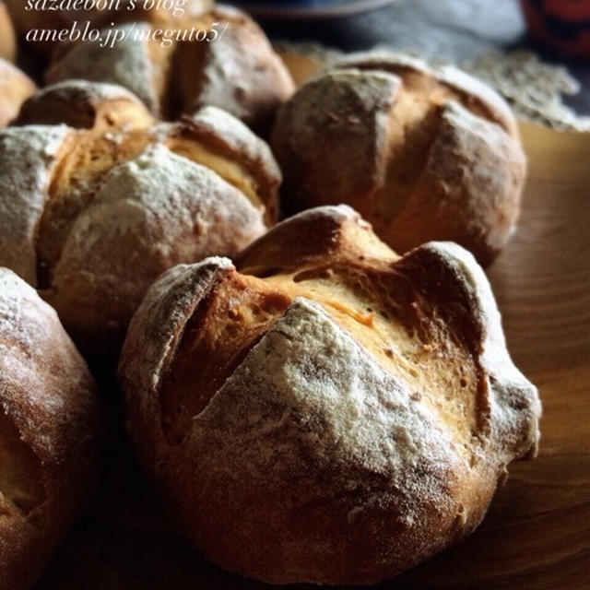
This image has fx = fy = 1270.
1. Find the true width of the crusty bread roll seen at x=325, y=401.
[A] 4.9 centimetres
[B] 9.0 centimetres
[B] 9.0 centimetres
